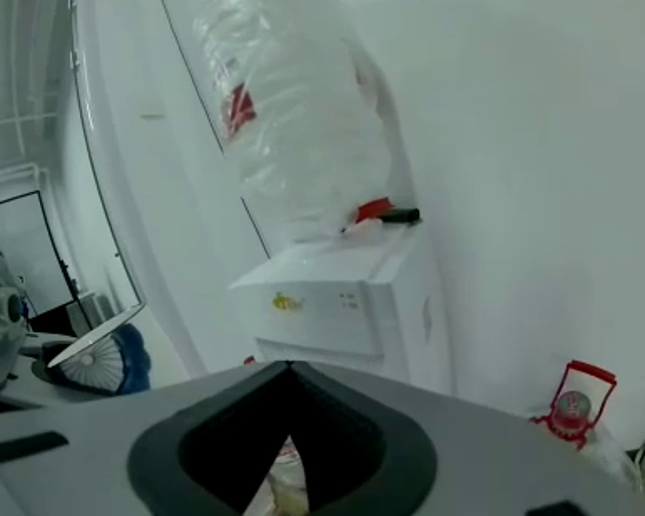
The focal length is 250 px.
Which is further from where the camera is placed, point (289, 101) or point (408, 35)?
point (408, 35)

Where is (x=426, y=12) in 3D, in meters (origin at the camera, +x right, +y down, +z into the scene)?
(0.201, -0.429, 0.317)

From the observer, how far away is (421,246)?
1.292 feet

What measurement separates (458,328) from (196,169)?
2.847ft

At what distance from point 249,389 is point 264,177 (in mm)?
300

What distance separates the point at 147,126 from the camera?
0.669m

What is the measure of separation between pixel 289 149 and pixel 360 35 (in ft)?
1.092

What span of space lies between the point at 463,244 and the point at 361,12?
1.636 ft

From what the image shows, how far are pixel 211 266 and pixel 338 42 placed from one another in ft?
2.593

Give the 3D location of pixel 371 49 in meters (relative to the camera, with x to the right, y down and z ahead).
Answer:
(0.105, -0.398, 0.391)

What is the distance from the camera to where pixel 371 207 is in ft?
1.171

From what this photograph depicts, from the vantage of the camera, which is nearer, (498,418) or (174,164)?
(498,418)

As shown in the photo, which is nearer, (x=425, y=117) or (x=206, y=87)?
(x=425, y=117)

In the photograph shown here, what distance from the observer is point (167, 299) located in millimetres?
740

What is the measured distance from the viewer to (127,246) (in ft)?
2.122

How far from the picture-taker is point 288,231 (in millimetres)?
378

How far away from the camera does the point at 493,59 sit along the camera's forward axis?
30.9 centimetres

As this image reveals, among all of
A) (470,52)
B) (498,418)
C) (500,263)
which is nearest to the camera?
(498,418)

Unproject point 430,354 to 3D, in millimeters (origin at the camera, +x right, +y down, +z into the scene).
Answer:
(177, 160, 396)

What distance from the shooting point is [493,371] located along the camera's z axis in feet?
1.685

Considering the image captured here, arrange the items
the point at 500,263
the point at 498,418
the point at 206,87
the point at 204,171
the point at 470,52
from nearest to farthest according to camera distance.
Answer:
the point at 498,418 < the point at 470,52 < the point at 500,263 < the point at 206,87 < the point at 204,171

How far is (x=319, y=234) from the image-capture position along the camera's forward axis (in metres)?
0.359

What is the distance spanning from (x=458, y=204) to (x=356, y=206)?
238 mm
